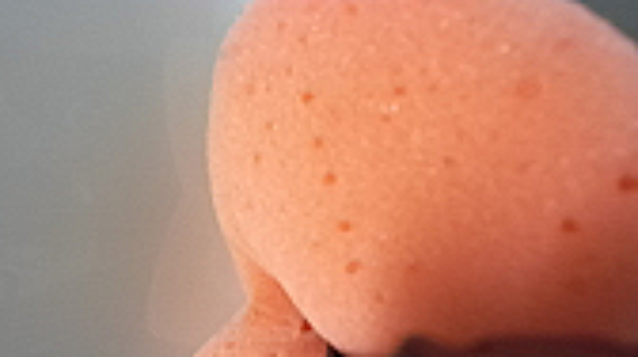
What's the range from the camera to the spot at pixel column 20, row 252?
13.7 cm
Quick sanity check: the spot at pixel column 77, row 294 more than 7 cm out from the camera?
yep
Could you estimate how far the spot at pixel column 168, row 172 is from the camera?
14.7 cm
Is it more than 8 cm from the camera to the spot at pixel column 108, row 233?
yep
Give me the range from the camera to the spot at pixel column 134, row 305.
16.0 cm
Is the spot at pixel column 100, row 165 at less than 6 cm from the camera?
nope
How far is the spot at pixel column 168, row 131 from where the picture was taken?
14.7 cm
